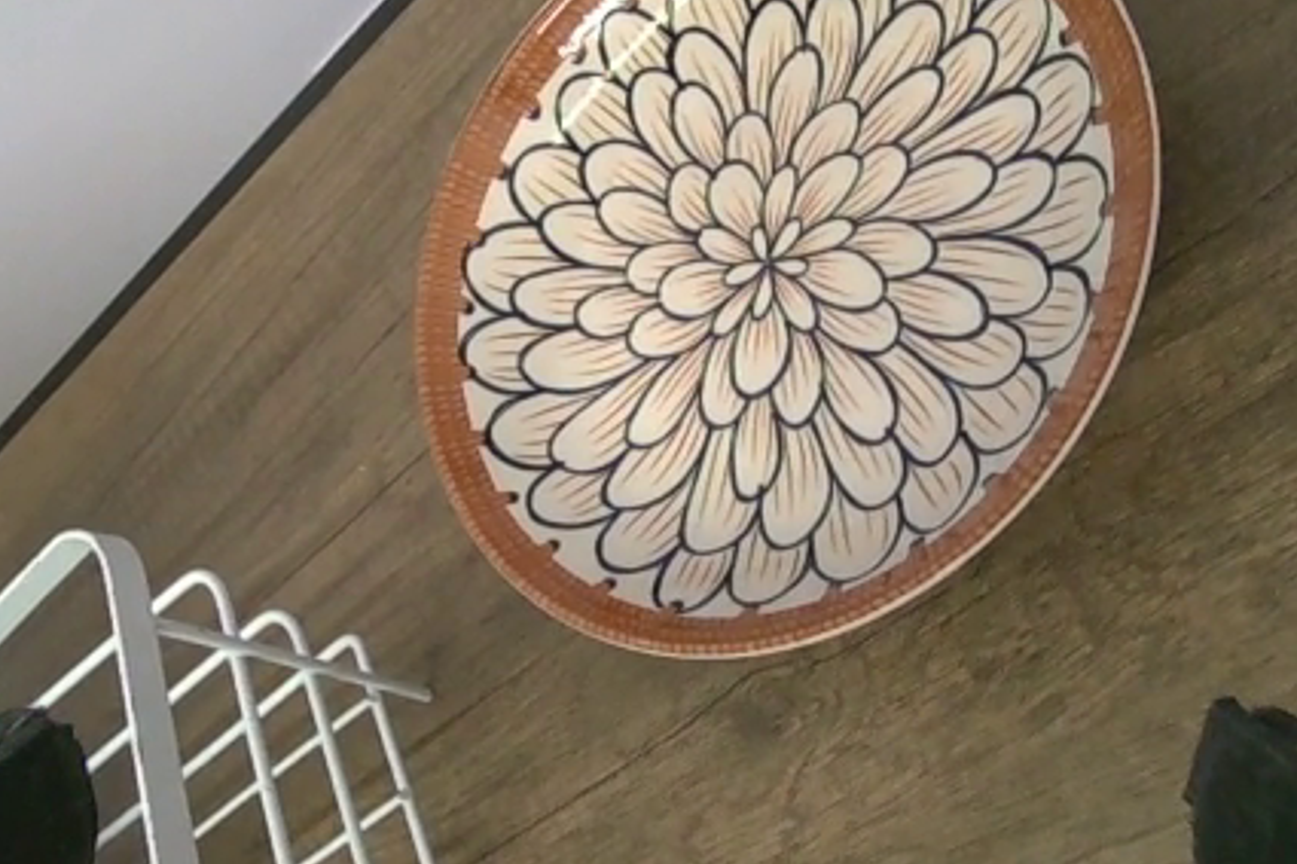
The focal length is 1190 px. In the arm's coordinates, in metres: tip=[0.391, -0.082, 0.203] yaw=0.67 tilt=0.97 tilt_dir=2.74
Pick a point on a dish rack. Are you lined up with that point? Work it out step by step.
Dish rack: at (160, 624)
Spot straight below the gripper: (1176, 805)
Error right in the image ≈ -0.189 m
Error up in the image ≈ 0.038 m
Image right, in the arm's axes = (cos(yaw), sin(yaw)) = (cos(0.67), sin(0.67)) = (0.784, 0.621)
Image up, in the arm's axes = (-sin(yaw), cos(yaw)) = (-0.621, 0.784)
Move = error right × image right + error up × image up = -0.189 × (0.784, 0.621) + 0.038 × (-0.621, 0.784) = (-0.172, -0.088) m
Goal = tip + move = (0.391, -0.082) + (-0.172, -0.088) = (0.219, -0.170) m
Distance to move = √((-0.172)² + (-0.088)²) = 0.193 m
Lined up (within 0.02 m)? 0.193 ≥ 0.02, so no
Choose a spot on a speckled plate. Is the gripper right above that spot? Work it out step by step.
Speckled plate: at (791, 236)
Spot straight below the gripper: (1176, 805)
Error right in the image ≈ -0.070 m
Error up in the image ≈ 0.141 m
Image right, in the arm's axes = (cos(yaw), sin(yaw)) = (cos(0.67), sin(0.67)) = (0.784, 0.621)
Image up, in the arm's axes = (-sin(yaw), cos(yaw)) = (-0.621, 0.784)
Move = error right × image right + error up × image up = -0.070 × (0.784, 0.621) + 0.141 × (-0.621, 0.784) = (-0.142, 0.067) m
Goal = tip + move = (0.391, -0.082) + (-0.142, 0.067) = (0.249, -0.015) m
Distance to move = √((-0.142)² + 0.067²) = 0.157 m
Lined up (within 0.02 m)? 0.157 ≥ 0.02, so no
